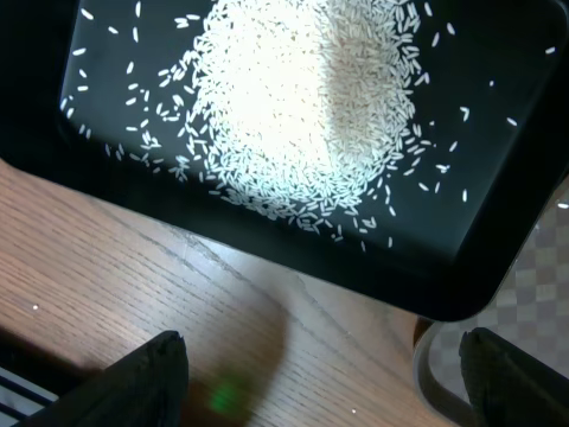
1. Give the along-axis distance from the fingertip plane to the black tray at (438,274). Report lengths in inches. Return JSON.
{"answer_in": 5}
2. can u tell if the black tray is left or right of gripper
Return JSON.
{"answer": "right"}
